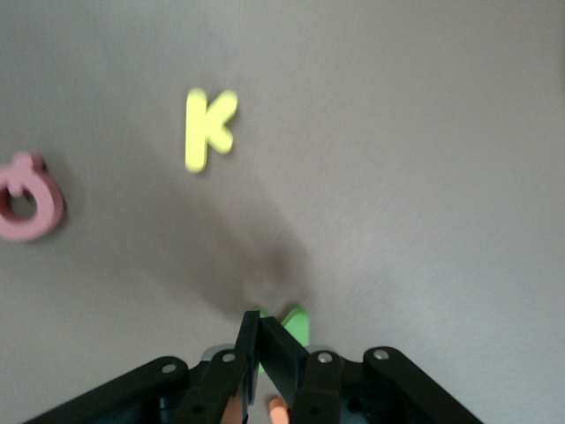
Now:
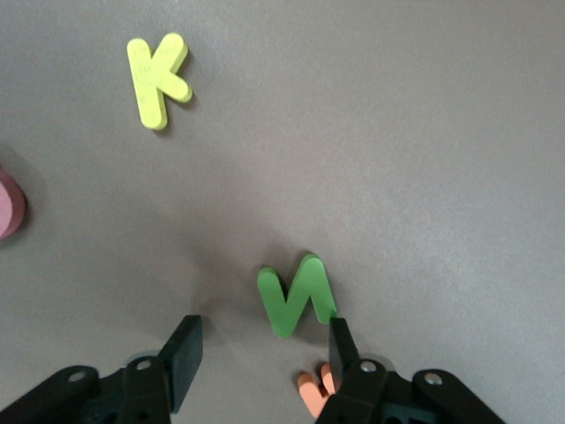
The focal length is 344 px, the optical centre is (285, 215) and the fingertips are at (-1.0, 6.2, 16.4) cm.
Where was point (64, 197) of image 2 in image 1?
[99, 208]
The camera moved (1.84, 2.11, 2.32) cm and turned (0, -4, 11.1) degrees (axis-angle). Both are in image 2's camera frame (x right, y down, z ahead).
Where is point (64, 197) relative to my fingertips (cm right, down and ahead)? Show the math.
Match in image 1: (99, 208)
Lens distortion: small
With the camera's turn undone = (99, 208) rotated by (0, 4, -11.1) degrees = (131, 241)
Disparity in x = 131 - 64 = 67 px
Pixels from centre = 131 - 285 = -154 px
Depth = (focal length * move right - pixels from centre * move ahead) / disparity = (344 * 1.84 - (-154) * 2.32) / 67 = (632.96 - (-357.28)) / 67 = 990.24 / 67 = 14.8 cm
Right of the camera = (x - centre x) * depth / focal length = (64 - 285) * 14.8 / 344 = -9.5 cm
Down from the camera = (y - centre y) * depth / focal length = (197 - 215) * 14.8 / 344 = -0.8 cm
Offset = (right, down, depth) - fingertips = (-9.5, -0.8, 14.8) - (-1.0, 6.2, 16.4) = (-8.5, -7.0, -1.6) cm
Between the fingers? no
